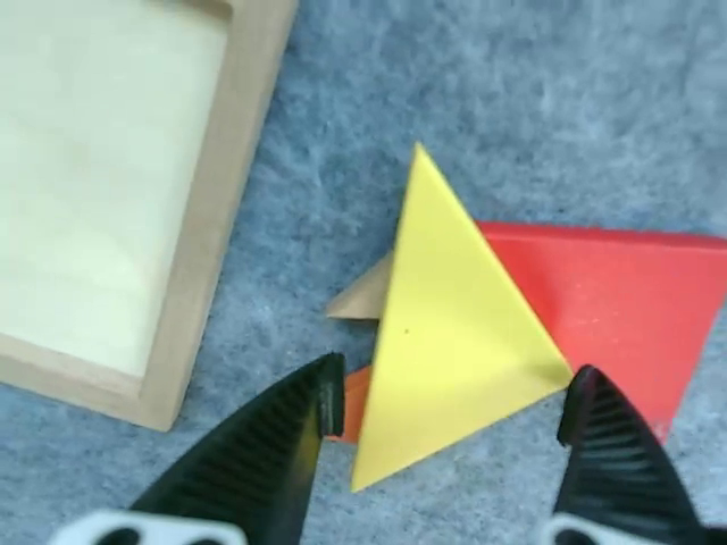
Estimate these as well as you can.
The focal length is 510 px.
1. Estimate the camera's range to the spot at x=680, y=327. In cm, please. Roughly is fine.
13
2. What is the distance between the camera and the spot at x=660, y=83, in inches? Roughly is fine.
4
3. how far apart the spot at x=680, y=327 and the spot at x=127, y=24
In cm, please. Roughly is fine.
14
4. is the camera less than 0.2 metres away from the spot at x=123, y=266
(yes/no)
yes
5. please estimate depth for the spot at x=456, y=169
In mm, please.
118
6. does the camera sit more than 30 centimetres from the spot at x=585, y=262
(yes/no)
no
